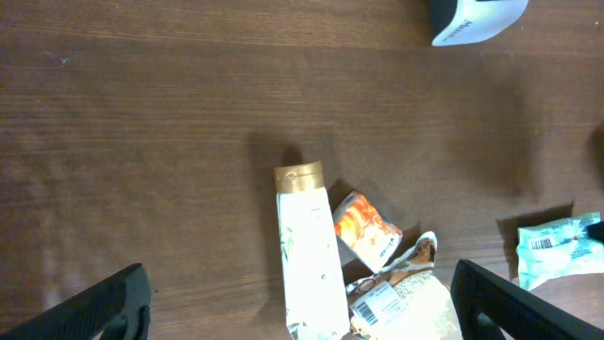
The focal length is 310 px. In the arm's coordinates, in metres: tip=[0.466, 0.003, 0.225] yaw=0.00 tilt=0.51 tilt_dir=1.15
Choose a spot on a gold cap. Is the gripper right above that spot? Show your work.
Gold cap: pixel (298, 178)
Spot straight below the gripper: (252, 202)
Gap right in the image: about 0.039 m
Gap up in the image: about 0.026 m
Image right, in the arm's axes = (cos(yaw), sin(yaw)) = (cos(0.00), sin(0.00)) = (1.000, 0.000)
Image up, in the arm's axes = (-sin(yaw), cos(yaw)) = (0.000, 1.000)
Move = gap right * image right + gap up * image up = 0.039 * (1.000, 0.000) + 0.026 * (0.000, 1.000) = (0.039, 0.026) m
Target = tip + move = (0.466, 0.003) + (0.039, 0.026) = (0.505, 0.029) m
Distance to move = sqrt(0.039^2 + 0.026^2) = 0.047 m
Lined up (within 0.02 m)? 0.047 >= 0.02, so no
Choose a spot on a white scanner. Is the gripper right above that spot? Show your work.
White scanner: pixel (468, 22)
Spot straight below the gripper: (252, 202)
Gap right in the image: about 0.218 m
Gap up in the image: about 0.191 m
Image right, in the arm's axes = (cos(yaw), sin(yaw)) = (cos(0.00), sin(0.00)) = (1.000, 0.000)
Image up, in the arm's axes = (-sin(yaw), cos(yaw)) = (0.000, 1.000)
Move = gap right * image right + gap up * image up = 0.218 * (1.000, 0.000) + 0.191 * (0.000, 1.000) = (0.218, 0.191) m
Target = tip + move = (0.466, 0.003) + (0.218, 0.191) = (0.684, 0.194) m
Distance to move = sqrt(0.218^2 + 0.191^2) = 0.290 m
Lined up (within 0.02 m)? 0.290 >= 0.02, so no
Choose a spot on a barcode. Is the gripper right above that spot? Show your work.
Barcode: pixel (363, 310)
Spot straight below the gripper: (252, 202)
Gap right in the image: about 0.114 m
Gap up in the image: about -0.112 m
Image right, in the arm's axes = (cos(yaw), sin(yaw)) = (cos(0.00), sin(0.00)) = (1.000, 0.000)
Image up, in the arm's axes = (-sin(yaw), cos(yaw)) = (0.000, 1.000)
Move = gap right * image right + gap up * image up = 0.114 * (1.000, 0.000) + (-0.112) * (0.000, 1.000) = (0.114, -0.112) m
Target = tip + move = (0.466, 0.003) + (0.114, -0.112) = (0.580, -0.109) m
Distance to move = sqrt(0.114^2 + (-0.112)^2) = 0.160 m
Lined up (within 0.02 m)? 0.160 >= 0.02, so no
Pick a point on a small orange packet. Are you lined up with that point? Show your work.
Small orange packet: pixel (372, 236)
Spot straight below the gripper: (252, 202)
Gap right in the image: about 0.123 m
Gap up in the image: about -0.035 m
Image right, in the arm's axes = (cos(yaw), sin(yaw)) = (cos(0.00), sin(0.00)) = (1.000, 0.000)
Image up, in the arm's axes = (-sin(yaw), cos(yaw)) = (0.000, 1.000)
Move = gap right * image right + gap up * image up = 0.123 * (1.000, 0.000) + (-0.035) * (0.000, 1.000) = (0.123, -0.035) m
Target = tip + move = (0.466, 0.003) + (0.123, -0.035) = (0.589, -0.032) m
Distance to move = sqrt(0.123^2 + (-0.035)^2) = 0.128 m
Lined up (within 0.02 m)? 0.128 >= 0.02, so no
